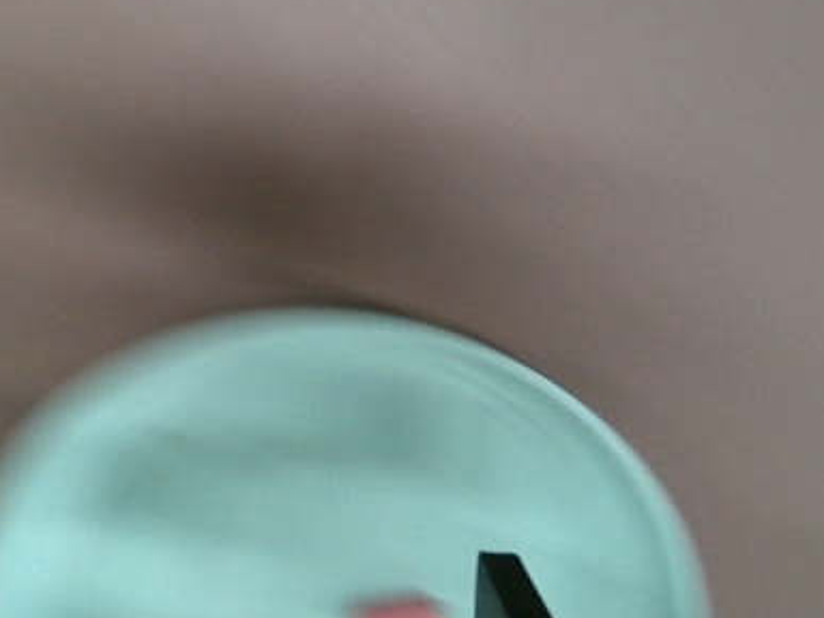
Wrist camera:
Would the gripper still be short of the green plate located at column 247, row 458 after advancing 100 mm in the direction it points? No
